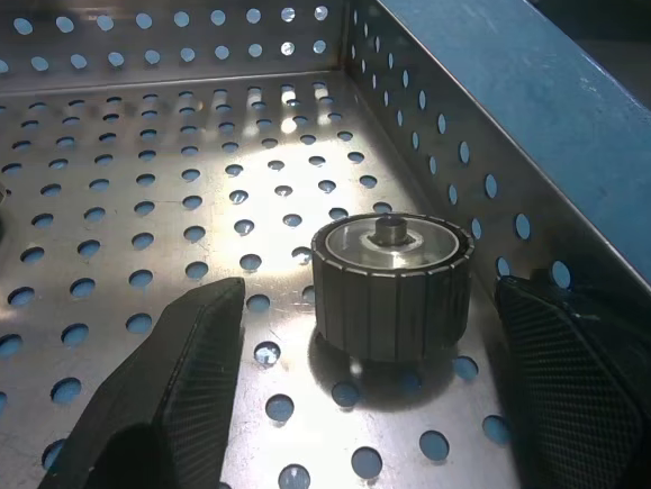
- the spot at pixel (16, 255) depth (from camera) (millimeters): 128
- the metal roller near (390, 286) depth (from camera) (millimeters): 90
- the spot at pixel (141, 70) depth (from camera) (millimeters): 198
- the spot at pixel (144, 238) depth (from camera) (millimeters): 135
